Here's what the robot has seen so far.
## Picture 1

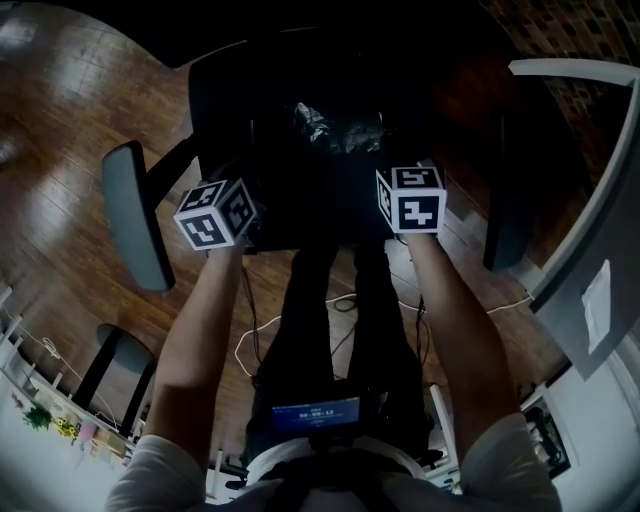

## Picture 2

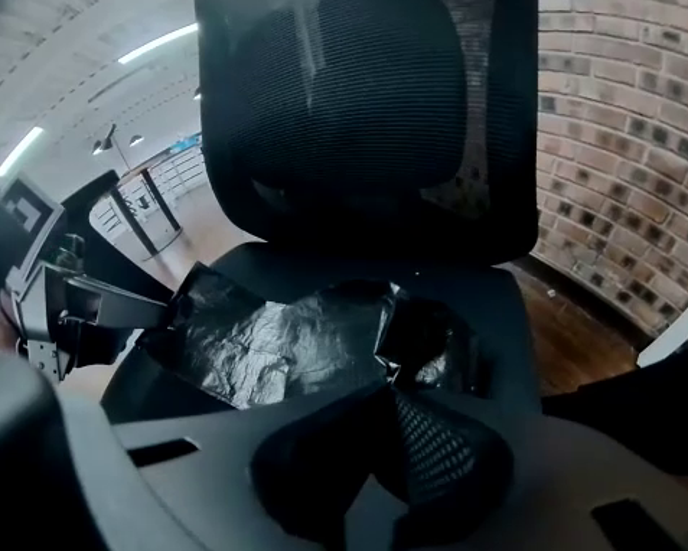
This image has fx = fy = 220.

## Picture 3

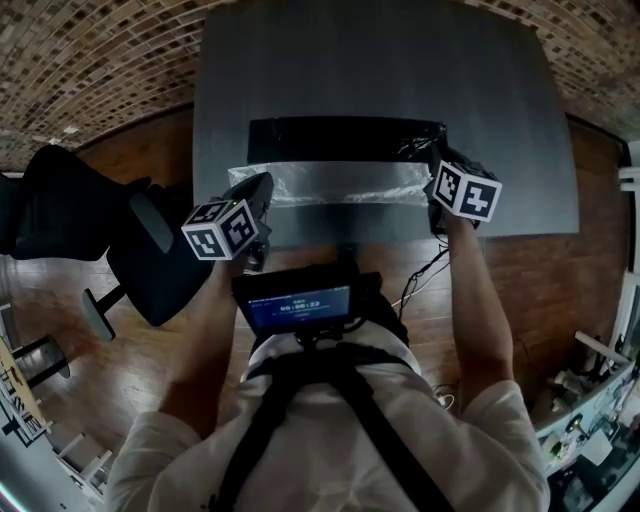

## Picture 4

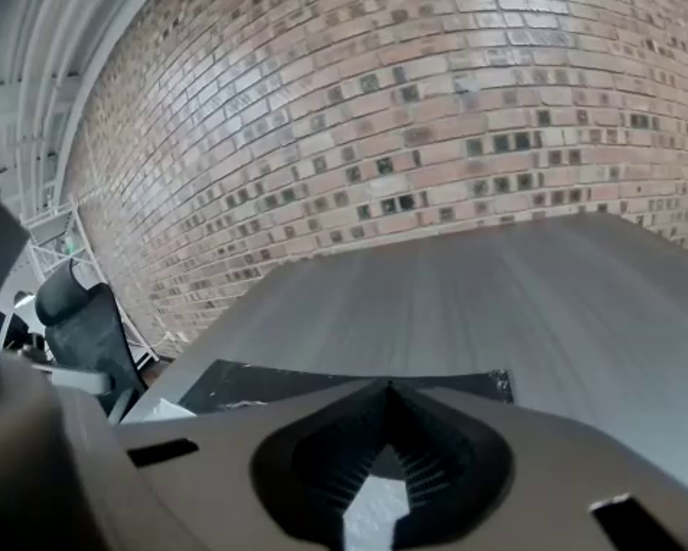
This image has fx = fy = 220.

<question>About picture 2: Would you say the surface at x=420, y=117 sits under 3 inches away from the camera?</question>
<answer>no</answer>
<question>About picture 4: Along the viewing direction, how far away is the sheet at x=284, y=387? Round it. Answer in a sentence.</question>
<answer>The camera is 11 inches from the sheet at x=284, y=387.</answer>
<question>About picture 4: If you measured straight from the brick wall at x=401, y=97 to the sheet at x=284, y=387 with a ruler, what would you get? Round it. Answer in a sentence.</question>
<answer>It's about 27 inches.</answer>
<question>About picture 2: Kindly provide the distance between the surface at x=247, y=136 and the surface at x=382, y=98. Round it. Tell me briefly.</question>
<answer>Close to 8 inches.</answer>
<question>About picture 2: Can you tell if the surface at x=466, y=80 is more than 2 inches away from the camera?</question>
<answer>yes</answer>
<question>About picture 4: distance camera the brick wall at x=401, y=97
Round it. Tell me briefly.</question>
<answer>18 inches.</answer>
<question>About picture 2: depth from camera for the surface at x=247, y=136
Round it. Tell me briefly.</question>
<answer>Looks like 10 inches.</answer>
